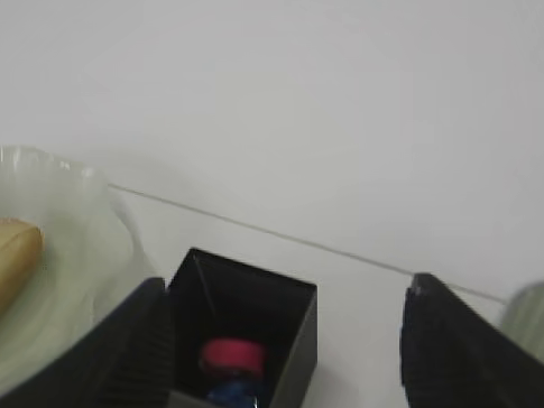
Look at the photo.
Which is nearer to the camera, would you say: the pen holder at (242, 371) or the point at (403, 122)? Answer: The pen holder at (242, 371)
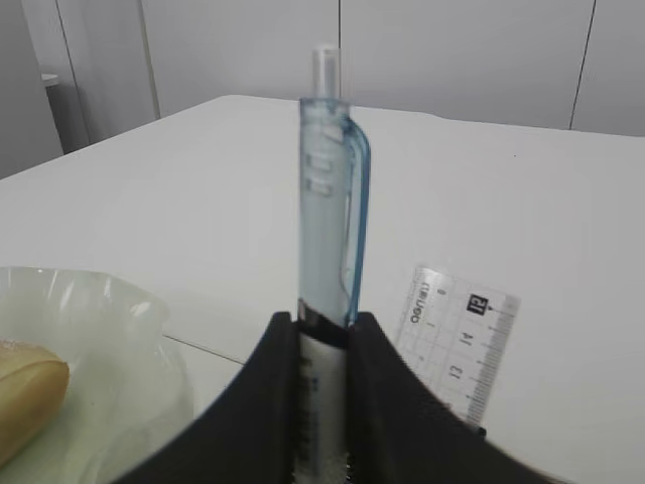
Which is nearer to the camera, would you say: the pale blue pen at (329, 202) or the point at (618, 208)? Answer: The pale blue pen at (329, 202)
